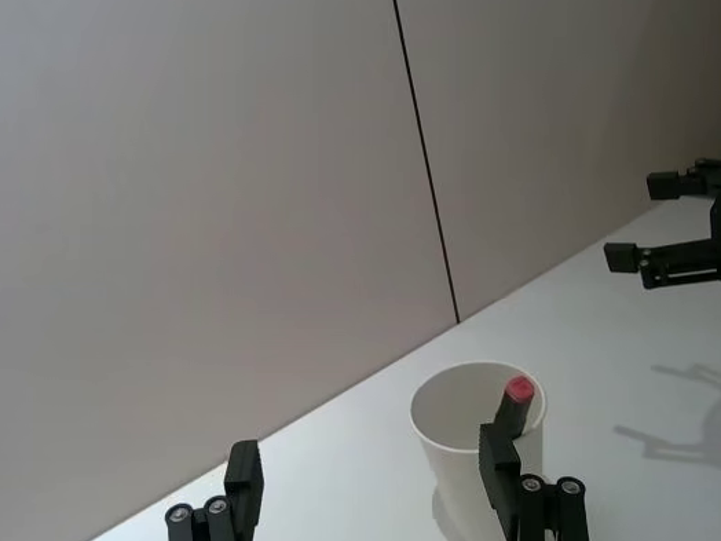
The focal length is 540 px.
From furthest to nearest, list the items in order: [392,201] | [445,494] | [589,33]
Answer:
[589,33]
[392,201]
[445,494]

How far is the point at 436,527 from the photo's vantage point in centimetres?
41.0

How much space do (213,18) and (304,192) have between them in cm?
15.6

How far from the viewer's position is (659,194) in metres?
0.378

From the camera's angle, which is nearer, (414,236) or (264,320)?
(264,320)

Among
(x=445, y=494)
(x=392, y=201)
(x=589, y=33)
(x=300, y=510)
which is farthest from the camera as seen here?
(x=589, y=33)

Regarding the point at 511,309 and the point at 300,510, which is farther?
the point at 511,309

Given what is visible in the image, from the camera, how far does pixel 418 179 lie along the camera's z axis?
542 mm

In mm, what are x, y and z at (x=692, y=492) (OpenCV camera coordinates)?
(240, 160, 396)

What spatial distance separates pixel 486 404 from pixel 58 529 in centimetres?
35.6

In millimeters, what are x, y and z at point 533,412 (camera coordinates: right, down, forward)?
(109, 90, 345)

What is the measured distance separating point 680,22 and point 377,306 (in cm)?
53.6

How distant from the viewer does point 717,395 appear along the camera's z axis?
473 millimetres

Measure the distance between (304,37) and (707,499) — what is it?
18.33 inches

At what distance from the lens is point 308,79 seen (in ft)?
1.508

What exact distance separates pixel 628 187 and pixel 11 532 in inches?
29.84

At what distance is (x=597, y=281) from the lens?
0.669 meters

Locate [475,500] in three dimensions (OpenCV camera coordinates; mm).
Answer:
(72, 144, 340)

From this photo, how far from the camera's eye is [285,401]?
517mm

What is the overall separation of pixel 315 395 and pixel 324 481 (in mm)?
88

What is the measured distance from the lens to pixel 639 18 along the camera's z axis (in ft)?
2.123

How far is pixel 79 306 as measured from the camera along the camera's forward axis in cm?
40.4

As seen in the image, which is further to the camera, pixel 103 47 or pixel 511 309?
pixel 511 309
